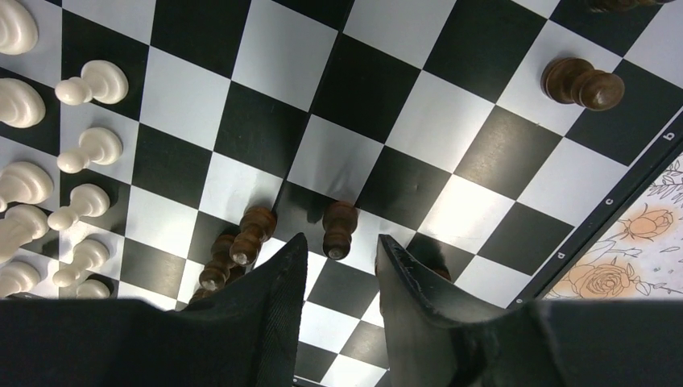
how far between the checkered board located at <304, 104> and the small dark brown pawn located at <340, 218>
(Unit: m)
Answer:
Approx. 0.049 m
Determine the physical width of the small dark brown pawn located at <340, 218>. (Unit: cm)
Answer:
Approx. 1.2 cm
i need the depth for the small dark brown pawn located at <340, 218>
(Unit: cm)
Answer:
Approx. 14.8 cm
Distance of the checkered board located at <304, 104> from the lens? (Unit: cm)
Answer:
Approx. 13.5 cm
